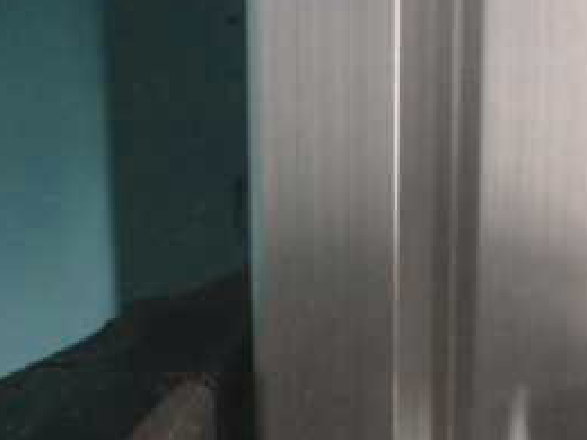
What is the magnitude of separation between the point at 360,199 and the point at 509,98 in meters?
0.01

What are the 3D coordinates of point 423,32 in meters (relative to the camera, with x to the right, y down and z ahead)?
(0.010, -0.014, 0.110)

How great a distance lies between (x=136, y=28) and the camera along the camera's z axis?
15.9cm

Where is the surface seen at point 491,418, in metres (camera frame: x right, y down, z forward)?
(0.016, 0.016, 0.113)

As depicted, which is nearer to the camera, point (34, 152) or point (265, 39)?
point (265, 39)

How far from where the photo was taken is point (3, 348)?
16.9 cm

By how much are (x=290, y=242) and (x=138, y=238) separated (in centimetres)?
5.6

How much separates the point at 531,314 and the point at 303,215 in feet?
0.06

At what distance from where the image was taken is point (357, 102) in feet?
0.36

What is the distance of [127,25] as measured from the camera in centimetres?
15.9

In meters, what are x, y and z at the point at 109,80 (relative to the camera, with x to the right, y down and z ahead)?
(-0.020, -0.015, 0.160)

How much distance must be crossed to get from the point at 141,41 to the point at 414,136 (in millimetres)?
55

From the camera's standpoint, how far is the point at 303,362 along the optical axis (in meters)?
0.11

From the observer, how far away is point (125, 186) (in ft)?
0.54

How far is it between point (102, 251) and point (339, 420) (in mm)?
58

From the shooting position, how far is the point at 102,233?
165mm

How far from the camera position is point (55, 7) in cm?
15.9

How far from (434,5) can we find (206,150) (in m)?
0.06

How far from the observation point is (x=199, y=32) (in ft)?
0.52
